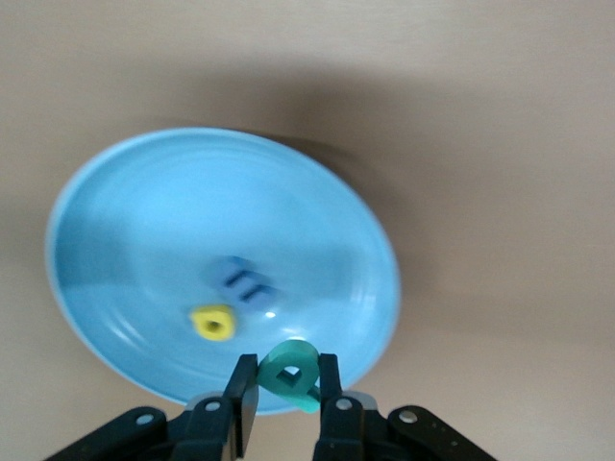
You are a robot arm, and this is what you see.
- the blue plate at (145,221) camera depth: 214 mm
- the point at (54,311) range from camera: 255 mm
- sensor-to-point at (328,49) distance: 175 mm
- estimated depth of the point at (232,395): 126 mm
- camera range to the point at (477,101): 183 mm
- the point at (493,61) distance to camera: 174 mm
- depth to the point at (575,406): 277 mm
